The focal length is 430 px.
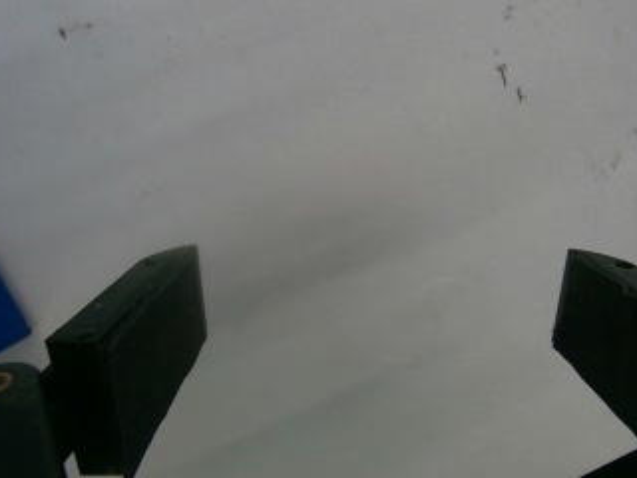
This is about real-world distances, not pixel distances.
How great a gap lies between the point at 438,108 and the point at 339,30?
0.140 ft

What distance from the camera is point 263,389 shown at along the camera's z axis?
6.03 inches

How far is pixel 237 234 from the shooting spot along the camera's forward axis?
0.146 metres

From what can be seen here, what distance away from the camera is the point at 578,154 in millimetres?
155

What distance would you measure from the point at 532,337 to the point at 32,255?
0.584 feet

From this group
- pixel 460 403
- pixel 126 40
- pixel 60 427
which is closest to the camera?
pixel 60 427

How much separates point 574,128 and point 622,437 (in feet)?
0.418

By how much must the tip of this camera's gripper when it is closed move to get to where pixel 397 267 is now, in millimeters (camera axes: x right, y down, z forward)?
(14, 4, 41)

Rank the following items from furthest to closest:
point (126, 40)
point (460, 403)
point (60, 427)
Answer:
point (460, 403), point (126, 40), point (60, 427)

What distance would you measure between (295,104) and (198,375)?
9.8 cm

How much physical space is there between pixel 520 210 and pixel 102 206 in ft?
0.474

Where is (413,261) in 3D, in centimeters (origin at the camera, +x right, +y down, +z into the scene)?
(3.4, 0.8, 15.3)

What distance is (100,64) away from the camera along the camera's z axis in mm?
136

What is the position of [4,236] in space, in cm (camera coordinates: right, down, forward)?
(-9.9, -0.1, 13.9)

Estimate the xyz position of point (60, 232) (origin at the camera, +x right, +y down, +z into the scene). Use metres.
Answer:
(-0.083, -0.002, 0.140)

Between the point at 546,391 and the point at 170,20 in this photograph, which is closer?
the point at 170,20

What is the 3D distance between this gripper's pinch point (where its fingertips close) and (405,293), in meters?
0.048

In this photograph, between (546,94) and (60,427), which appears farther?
(546,94)

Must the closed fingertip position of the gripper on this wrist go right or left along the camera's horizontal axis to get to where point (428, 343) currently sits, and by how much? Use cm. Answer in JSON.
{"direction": "right", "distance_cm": 2.6}

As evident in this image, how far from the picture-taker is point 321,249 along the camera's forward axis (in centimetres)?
14.9

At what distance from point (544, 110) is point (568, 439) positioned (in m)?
0.130

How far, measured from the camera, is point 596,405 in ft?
0.554

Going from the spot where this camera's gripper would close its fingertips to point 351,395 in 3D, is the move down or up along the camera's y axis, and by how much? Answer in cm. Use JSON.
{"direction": "down", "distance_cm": 5.0}

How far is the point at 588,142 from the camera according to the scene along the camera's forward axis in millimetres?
155

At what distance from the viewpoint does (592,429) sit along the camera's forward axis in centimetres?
17.0

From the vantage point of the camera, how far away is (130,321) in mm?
68

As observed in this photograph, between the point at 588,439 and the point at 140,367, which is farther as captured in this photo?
the point at 588,439
